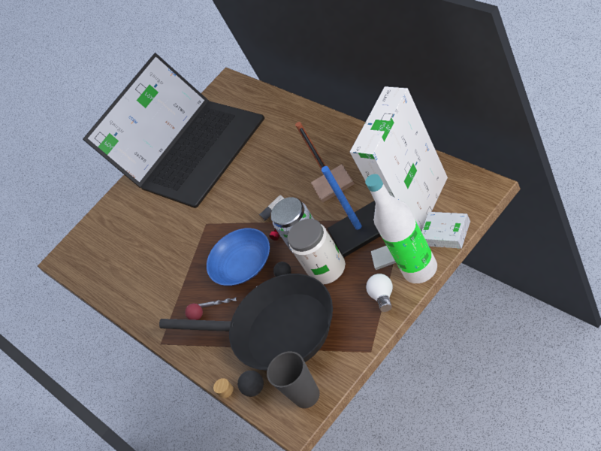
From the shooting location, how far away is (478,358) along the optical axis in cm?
282.2

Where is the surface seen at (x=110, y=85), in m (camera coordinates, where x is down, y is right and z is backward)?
(-0.587, -0.794, -4.306)

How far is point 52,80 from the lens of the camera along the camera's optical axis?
4506 millimetres

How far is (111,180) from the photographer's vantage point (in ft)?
12.858

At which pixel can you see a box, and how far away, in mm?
(400,152), 2111 mm

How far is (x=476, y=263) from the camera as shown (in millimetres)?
2963

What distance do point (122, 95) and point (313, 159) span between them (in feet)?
1.833

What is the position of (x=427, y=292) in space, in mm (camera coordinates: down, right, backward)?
(140, 264, -2136)

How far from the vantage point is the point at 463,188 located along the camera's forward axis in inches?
89.28

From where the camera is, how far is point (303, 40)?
2579mm

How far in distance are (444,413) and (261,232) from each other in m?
0.783

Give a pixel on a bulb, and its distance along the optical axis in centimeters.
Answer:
(380, 291), 212.7 centimeters

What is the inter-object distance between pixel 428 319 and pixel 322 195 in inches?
28.80

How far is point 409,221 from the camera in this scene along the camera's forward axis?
6.669 feet

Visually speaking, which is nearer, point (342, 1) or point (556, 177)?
point (342, 1)

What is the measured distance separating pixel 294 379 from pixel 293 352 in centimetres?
8.7

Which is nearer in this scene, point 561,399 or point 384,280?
point 384,280

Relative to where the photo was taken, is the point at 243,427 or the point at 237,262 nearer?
the point at 237,262

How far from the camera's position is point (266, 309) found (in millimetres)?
2273
